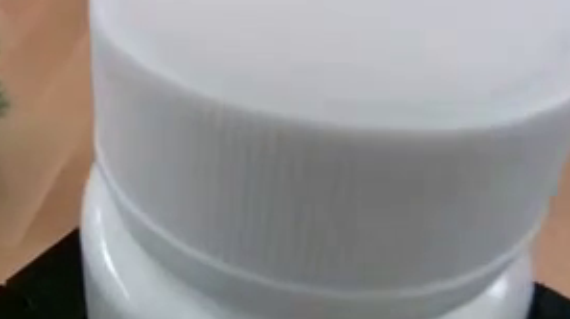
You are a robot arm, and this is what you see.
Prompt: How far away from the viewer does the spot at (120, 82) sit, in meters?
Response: Roughly 0.047 m.

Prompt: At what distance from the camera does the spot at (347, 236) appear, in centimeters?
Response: It's about 4.8 cm away.

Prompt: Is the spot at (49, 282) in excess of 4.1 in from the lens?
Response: No

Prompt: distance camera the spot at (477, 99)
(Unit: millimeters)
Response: It's roughly 48 mm from the lens.

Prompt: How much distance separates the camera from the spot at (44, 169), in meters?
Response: About 0.435 m.

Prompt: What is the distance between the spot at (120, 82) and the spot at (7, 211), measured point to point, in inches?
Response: roughly 15.6 in

